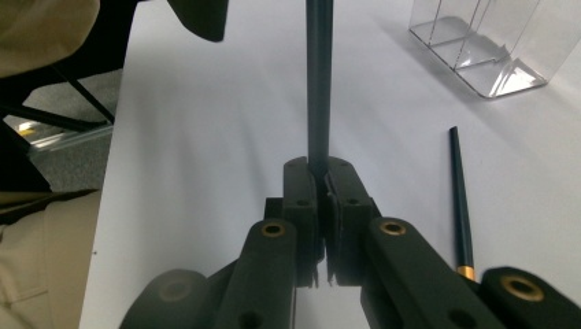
Question: Tell me the distance from the viewpoint to the spot at pixel (x=455, y=183).
Options: 2.9 inches | 4.6 inches | 1.8 inches | 7.5 inches
Answer: 7.5 inches

Question: Which sits in front relative to the camera, the spot at pixel (x=330, y=148) or the spot at pixel (x=78, y=295)?
Options: the spot at pixel (x=330, y=148) | the spot at pixel (x=78, y=295)
Answer: the spot at pixel (x=330, y=148)

Question: Which one is closer up, the spot at pixel (x=221, y=124) or the spot at pixel (x=66, y=167)?
Options: the spot at pixel (x=66, y=167) | the spot at pixel (x=221, y=124)
Answer: the spot at pixel (x=221, y=124)

Question: Report the depth value at the spot at pixel (x=47, y=307).
Options: 21.4 inches | 10.6 inches | 15.0 inches
Answer: 10.6 inches

Question: The spot at pixel (x=54, y=310) is how far from the camera?
Options: 10.6 inches | 4.1 inches | 17.1 inches | 6.6 inches
Answer: 10.6 inches

Question: Between the spot at pixel (x=330, y=148) and the spot at pixel (x=78, y=295), what's the distance?
Options: 10.6 inches | 15.3 inches | 22.1 inches | 7.4 inches
Answer: 10.6 inches

Question: How far is the spot at pixel (x=47, y=307) located from the spot at pixel (x=66, y=167)?
Options: 28.6 inches | 46.6 inches
Answer: 46.6 inches

Question: Estimate the true distance between the spot at pixel (x=455, y=183) and the spot at pixel (x=54, y=310).
Options: 19.9 inches | 9.7 inches | 6.7 inches | 13.9 inches
Answer: 13.9 inches

